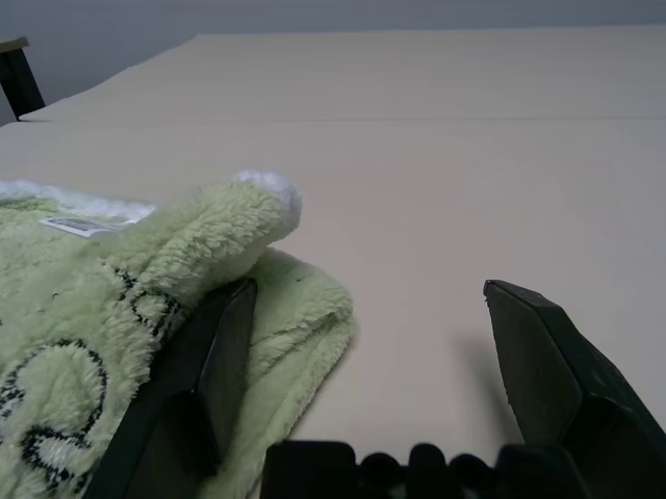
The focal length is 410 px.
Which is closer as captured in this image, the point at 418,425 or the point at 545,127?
the point at 418,425

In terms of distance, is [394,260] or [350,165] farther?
[350,165]

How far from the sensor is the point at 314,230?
0.713ft

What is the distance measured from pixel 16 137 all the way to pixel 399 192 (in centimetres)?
34.3

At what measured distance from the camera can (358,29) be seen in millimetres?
782

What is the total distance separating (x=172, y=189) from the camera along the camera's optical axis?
26.2 centimetres

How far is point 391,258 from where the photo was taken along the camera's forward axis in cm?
19.4

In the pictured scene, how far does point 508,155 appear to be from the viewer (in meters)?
0.289

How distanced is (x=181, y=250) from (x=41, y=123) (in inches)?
15.82

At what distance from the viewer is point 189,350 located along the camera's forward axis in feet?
0.273

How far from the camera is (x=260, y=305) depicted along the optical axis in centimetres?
12.7

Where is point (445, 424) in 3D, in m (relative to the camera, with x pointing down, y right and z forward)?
(0.053, 0.034, 0.125)

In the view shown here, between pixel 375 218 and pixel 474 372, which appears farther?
pixel 375 218

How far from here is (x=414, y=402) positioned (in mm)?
132

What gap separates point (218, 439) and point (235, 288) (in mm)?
38

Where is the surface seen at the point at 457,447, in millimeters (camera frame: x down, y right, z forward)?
(57, 36, 119)

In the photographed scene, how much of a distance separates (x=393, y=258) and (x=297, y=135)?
18.1 cm
